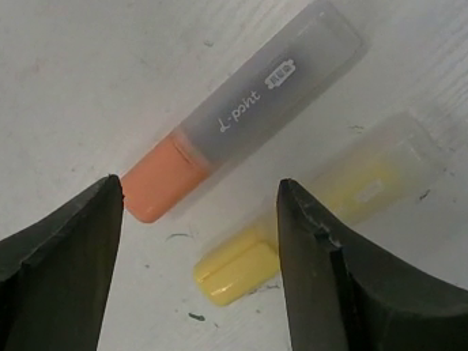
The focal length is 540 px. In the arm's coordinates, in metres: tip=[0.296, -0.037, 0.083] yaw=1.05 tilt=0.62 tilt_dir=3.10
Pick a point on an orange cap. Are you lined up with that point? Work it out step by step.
Orange cap: pixel (170, 172)
Going straight down, the gripper lands at: (252, 127)
Gap right in the image ≈ -0.032 m
Gap up in the image ≈ -0.022 m
Image right, in the arm's axes = (cos(yaw), sin(yaw)) = (cos(1.05), sin(1.05)) = (0.498, 0.867)
Image up, in the arm's axes = (-sin(yaw), cos(yaw)) = (-0.867, 0.498)
Move = gap right * image right + gap up * image up = -0.032 * (0.498, 0.867) + (-0.022) * (-0.867, 0.498) = (0.003, -0.039) m
Goal = tip + move = (0.296, -0.037) + (0.003, -0.039) = (0.299, -0.076) m
Length of the move = sqrt(0.003^2 + (-0.039)^2) = 0.039 m
Lined up (within 0.02 m)? 0.039 >= 0.02, so no
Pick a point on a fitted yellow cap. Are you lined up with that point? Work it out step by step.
Fitted yellow cap: pixel (242, 261)
Going straight down, the gripper lands at: (252, 127)
Gap right in the image ≈ -0.002 m
Gap up in the image ≈ -0.060 m
Image right, in the arm's axes = (cos(yaw), sin(yaw)) = (cos(1.05), sin(1.05)) = (0.498, 0.867)
Image up, in the arm's axes = (-sin(yaw), cos(yaw)) = (-0.867, 0.498)
Move = gap right * image right + gap up * image up = -0.002 * (0.498, 0.867) + (-0.060) * (-0.867, 0.498) = (0.051, -0.032) m
Goal = tip + move = (0.296, -0.037) + (0.051, -0.032) = (0.347, -0.069) m
Length of the move = sqrt(0.051^2 + (-0.032)^2) = 0.060 m
Lined up (within 0.02 m)? 0.060 >= 0.02, so no
